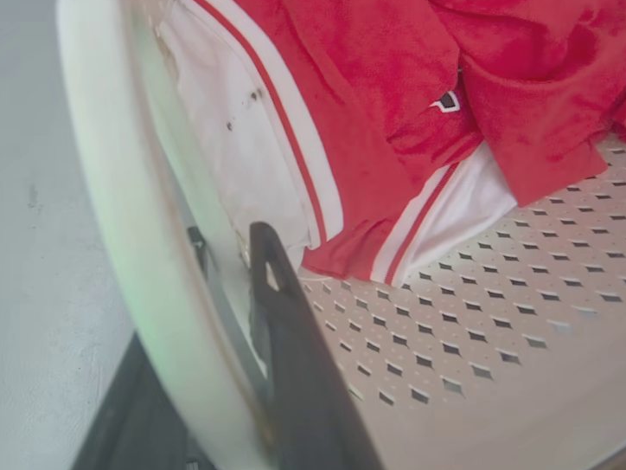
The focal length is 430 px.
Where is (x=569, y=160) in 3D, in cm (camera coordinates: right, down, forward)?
(14.3, -4.3, 26.0)

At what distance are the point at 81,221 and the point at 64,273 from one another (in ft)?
0.161

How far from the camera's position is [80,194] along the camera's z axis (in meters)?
0.342

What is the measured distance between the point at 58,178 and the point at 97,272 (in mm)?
88

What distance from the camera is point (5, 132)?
1.054 ft

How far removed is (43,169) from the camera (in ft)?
1.080

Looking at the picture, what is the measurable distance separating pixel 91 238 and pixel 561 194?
1.121 ft

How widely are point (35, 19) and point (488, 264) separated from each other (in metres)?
0.391

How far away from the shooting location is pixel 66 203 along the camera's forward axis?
0.340m

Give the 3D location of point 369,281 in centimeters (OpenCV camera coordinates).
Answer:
(3.0, 2.6, 24.6)

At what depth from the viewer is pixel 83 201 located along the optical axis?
344 mm

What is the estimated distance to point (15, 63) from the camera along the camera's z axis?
31.8 centimetres

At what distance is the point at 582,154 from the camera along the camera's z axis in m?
0.261

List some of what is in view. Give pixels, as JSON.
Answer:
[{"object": "crumpled red jersey", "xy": [466, 23]}]

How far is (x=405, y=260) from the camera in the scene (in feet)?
0.788
